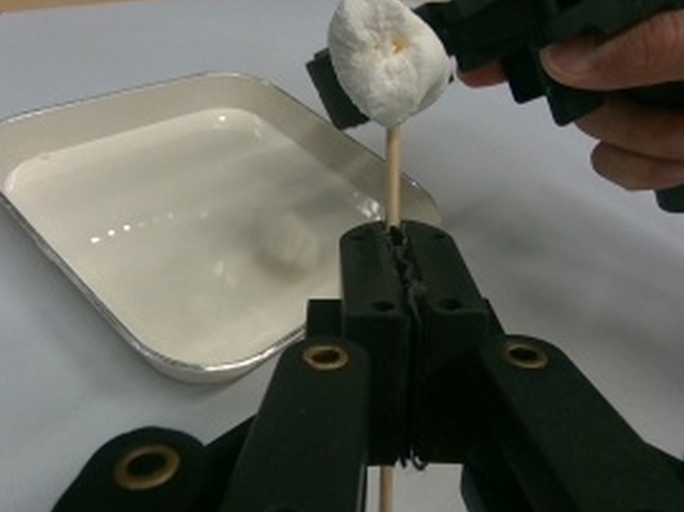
(1) width of the white marshmallow at pixel (386, 49)? Give it in centimetres. A rough figure will do.
Solution: 3cm
(2) Which has more distance from the camera: the white tray or the white marshmallow at pixel (386, 49)?
Solution: The white tray
